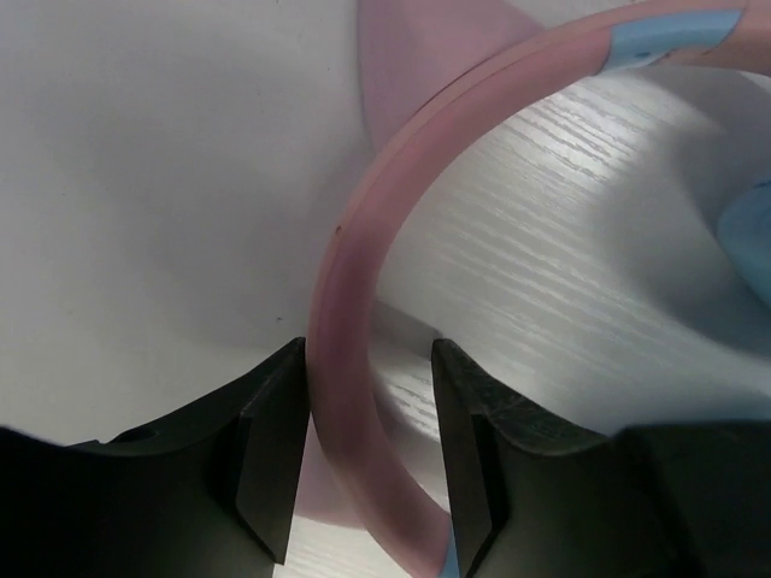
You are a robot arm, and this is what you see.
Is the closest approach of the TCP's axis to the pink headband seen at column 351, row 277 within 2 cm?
no
